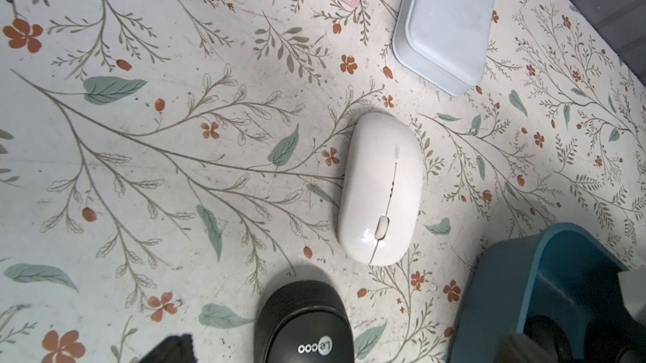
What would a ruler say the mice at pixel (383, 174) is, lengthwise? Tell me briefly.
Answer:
Best guess, 4.1 inches.
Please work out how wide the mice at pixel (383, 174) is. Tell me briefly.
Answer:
2.3 inches
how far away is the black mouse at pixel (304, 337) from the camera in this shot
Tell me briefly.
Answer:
7.2 inches from the camera.
